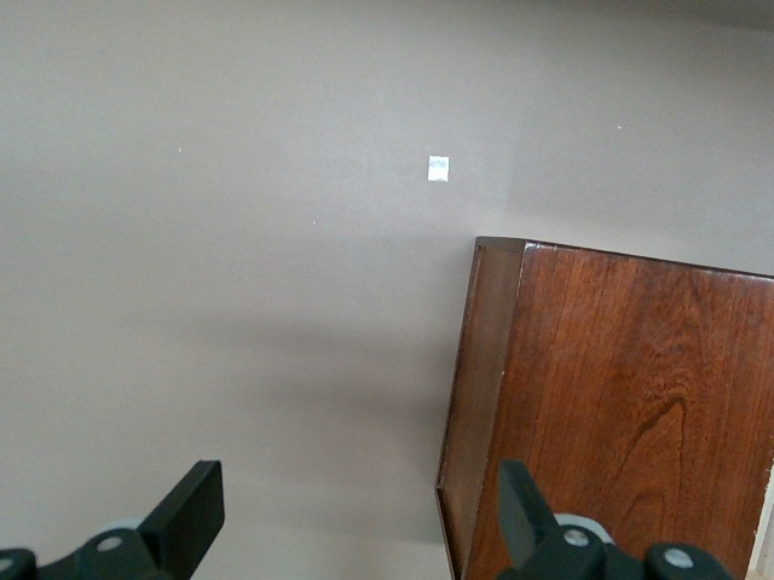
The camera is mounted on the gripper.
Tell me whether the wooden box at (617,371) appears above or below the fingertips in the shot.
above
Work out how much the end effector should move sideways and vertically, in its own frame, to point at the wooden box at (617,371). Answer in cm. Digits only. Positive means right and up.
(20.2, -2.3)
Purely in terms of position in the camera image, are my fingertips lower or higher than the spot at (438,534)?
higher
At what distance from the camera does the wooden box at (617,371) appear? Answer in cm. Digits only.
39.6
